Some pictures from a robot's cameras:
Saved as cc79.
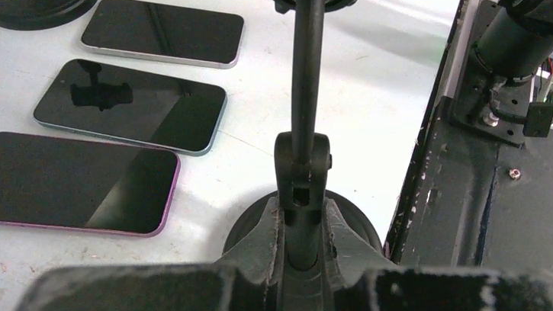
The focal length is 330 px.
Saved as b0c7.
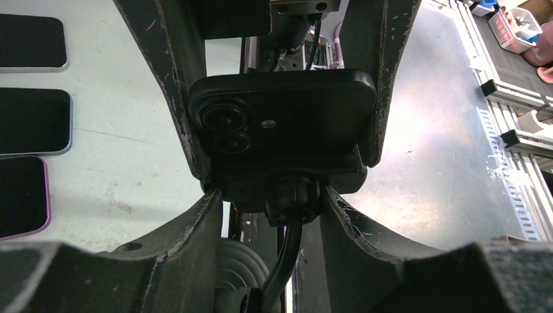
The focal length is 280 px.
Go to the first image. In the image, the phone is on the left.
